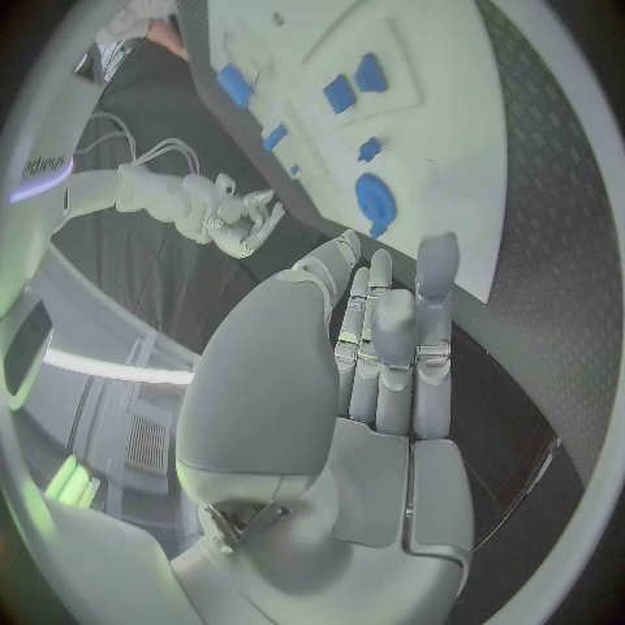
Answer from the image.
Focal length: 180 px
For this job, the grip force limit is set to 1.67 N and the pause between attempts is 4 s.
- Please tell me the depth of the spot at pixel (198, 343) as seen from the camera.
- approx. 1.201 m
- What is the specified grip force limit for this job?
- 1.67 N
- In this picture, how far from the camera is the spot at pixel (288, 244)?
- approx. 1.287 m
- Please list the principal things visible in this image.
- The image shows a grey robotic hand, a second white robotic hand and arm, a pale panel bearing blue pieces, and a dark textured surface.
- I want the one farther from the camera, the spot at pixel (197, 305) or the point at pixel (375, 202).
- the spot at pixel (197, 305)
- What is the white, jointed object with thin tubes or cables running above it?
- It is a robotic arm ending in a hand with fingers.
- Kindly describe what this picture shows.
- A wide-angle view shows a grey robotic hand in the foreground reaching towards a pale panel with several blue pieces on it, while another robotic hand is visible to the left.
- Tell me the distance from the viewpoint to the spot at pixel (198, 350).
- approx. 1.204 m
